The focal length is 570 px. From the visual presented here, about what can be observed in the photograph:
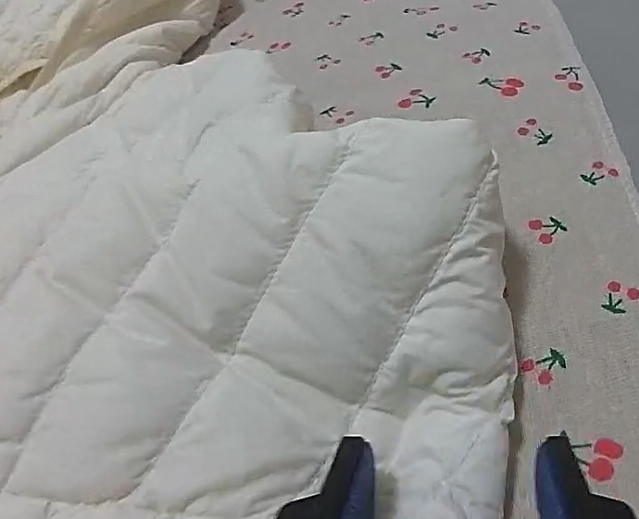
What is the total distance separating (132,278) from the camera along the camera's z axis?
6.75 inches

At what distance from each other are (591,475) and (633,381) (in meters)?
0.031

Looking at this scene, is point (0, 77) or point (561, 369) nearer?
point (561, 369)

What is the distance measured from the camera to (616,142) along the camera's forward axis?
0.198 m

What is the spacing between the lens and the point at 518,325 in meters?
0.160

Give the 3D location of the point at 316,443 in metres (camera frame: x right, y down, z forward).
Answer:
(-0.002, 0.042, 0.129)

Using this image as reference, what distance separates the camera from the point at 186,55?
31.7 cm

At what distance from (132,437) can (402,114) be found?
163 mm

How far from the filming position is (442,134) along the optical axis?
156mm

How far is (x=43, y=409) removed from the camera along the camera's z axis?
0.504 ft

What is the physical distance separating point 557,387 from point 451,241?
50mm

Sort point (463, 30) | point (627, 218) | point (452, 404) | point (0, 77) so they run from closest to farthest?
point (452, 404) → point (627, 218) → point (463, 30) → point (0, 77)

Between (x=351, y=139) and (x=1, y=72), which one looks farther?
(x=1, y=72)

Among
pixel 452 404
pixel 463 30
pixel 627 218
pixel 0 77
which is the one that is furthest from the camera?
pixel 0 77

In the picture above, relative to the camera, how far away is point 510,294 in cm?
16.7

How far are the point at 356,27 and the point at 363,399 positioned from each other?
0.221m

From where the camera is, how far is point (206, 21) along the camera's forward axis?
324 mm

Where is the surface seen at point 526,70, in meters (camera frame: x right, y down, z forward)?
(0.088, -0.087, 0.236)

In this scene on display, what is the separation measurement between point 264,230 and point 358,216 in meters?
0.027

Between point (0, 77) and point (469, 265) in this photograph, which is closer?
point (469, 265)

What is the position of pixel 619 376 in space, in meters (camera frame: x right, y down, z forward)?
(0.082, 0.032, 0.141)

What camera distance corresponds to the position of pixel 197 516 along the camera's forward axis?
0.416ft

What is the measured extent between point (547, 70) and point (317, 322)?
0.168 meters
